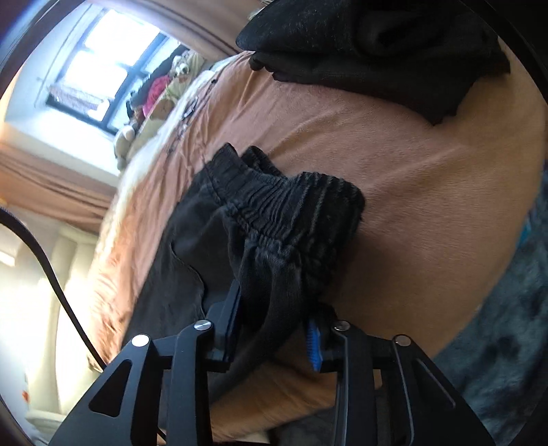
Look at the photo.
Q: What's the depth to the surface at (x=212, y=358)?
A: 0.06 meters
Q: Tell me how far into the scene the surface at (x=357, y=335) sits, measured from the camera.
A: 0.07 meters
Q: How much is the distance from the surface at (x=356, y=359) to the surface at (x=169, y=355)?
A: 0.06 meters
